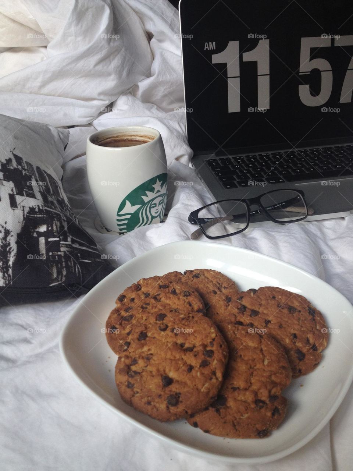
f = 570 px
The coffee mug at (127, 176) vs the chocolate chip cookie at (248, 388): how much deeper into the scene is the first? Tell me briefly. Just about 16.6 centimeters.
How far from the camera would you say the point at (285, 170) is? Tell me briefly. 68.6 centimeters, roughly.
I'm wondering how far the chocolate chip cookie at (248, 388) is from the eyeglasses at (242, 213). Tell me briefly. Around 23.8 centimeters, point to point.
